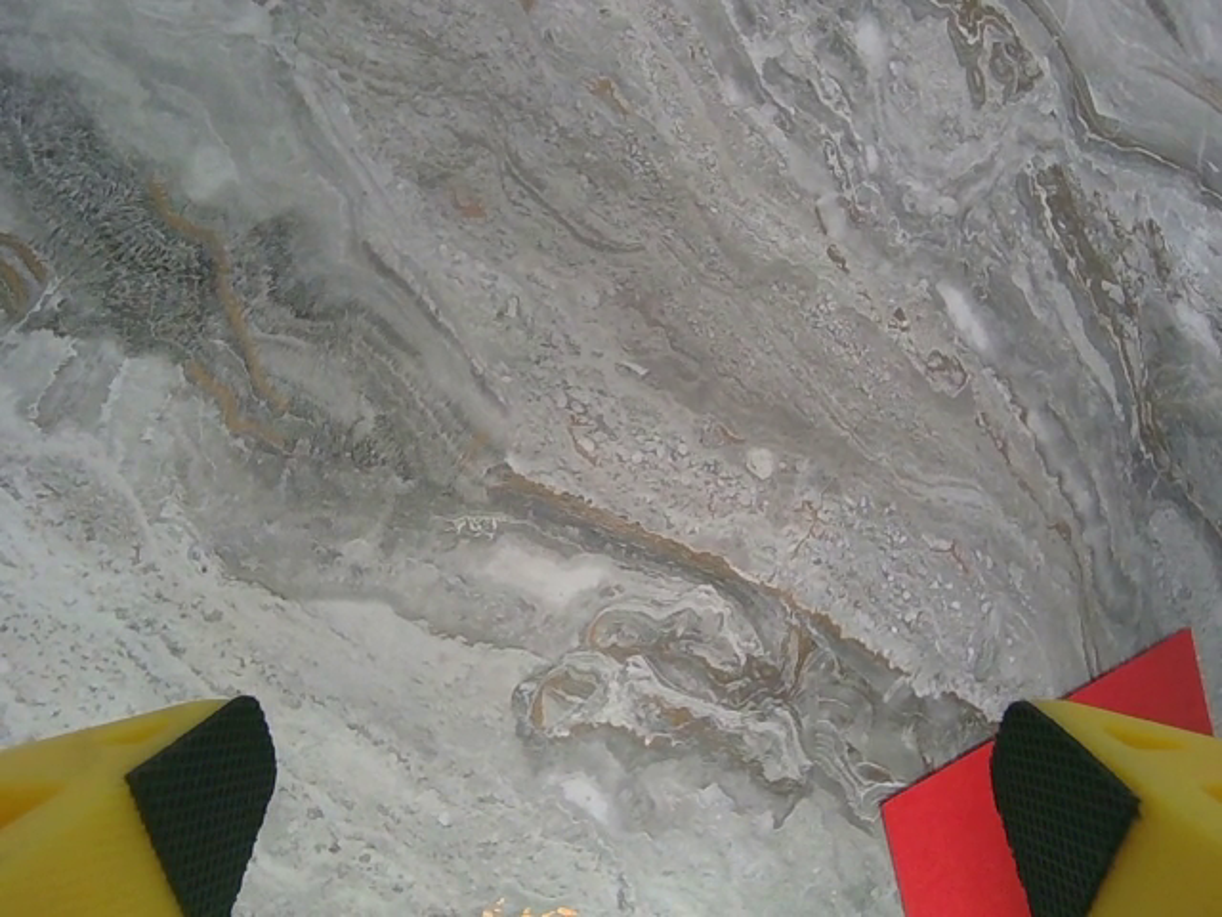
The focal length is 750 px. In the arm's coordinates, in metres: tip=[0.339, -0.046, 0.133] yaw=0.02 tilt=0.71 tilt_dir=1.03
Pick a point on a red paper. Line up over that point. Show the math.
Red paper: at (951, 858)
Spot straight below the gripper: (444, 645)
Offset right in the picture: about 0.183 m
Offset up in the picture: about -0.083 m
Picture right, in the arm's axes = (cos(yaw), sin(yaw)) = (cos(0.02), sin(0.02)) = (1.000, 0.020)
Picture up, in the arm's axes = (-sin(yaw), cos(yaw)) = (-0.020, 1.000)
Move = offset right * picture right + offset up * picture up = 0.183 * (1.000, 0.020) + (-0.083) * (-0.020, 1.000) = (0.185, -0.079) m
Target = tip + move = (0.339, -0.046) + (0.185, -0.079) = (0.524, -0.125) m
Length of the move = sqrt(0.185^2 + (-0.079)^2) = 0.201 m
Already lined up (within 0.02 m)? 0.201 >= 0.02, so no
